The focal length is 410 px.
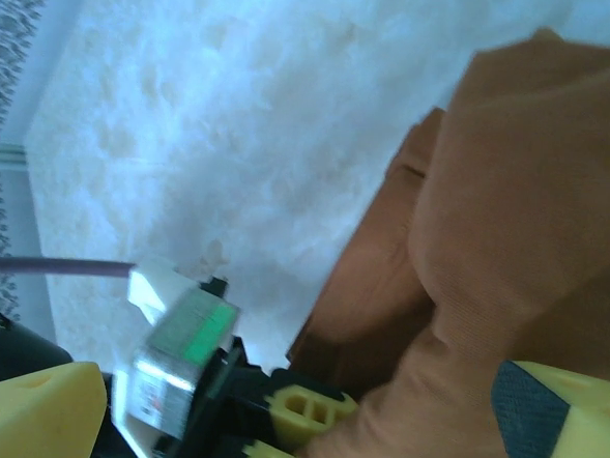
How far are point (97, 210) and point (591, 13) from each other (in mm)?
558

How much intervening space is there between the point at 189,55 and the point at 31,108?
0.519 meters

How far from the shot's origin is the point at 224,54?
34.7 centimetres

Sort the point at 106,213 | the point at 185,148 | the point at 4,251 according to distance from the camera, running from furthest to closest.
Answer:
1. the point at 4,251
2. the point at 106,213
3. the point at 185,148

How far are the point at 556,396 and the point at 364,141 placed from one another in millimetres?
202

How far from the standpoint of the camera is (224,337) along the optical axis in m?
0.157

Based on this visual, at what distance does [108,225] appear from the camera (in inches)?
20.82

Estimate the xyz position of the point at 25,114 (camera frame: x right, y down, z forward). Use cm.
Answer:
(-51.6, -21.1, 73.6)

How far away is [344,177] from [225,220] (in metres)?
0.133

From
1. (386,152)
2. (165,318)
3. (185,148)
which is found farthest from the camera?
(185,148)

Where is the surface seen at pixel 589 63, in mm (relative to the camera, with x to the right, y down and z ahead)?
(106, -62, 152)

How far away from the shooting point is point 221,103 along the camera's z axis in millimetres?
353

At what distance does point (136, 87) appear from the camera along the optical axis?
0.459 metres

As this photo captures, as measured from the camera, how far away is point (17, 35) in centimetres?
59.1

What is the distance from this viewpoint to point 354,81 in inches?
10.17

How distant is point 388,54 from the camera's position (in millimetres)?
241

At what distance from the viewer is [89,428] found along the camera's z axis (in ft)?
0.288

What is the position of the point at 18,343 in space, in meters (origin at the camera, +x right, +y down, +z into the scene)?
(-0.122, 0.049, 0.170)

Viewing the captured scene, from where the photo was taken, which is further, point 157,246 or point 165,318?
point 157,246

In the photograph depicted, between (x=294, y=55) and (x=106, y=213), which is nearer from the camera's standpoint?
(x=294, y=55)

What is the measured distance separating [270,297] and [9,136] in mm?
757

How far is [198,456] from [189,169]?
0.910ft

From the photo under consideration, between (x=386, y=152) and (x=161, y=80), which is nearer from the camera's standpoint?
(x=386, y=152)
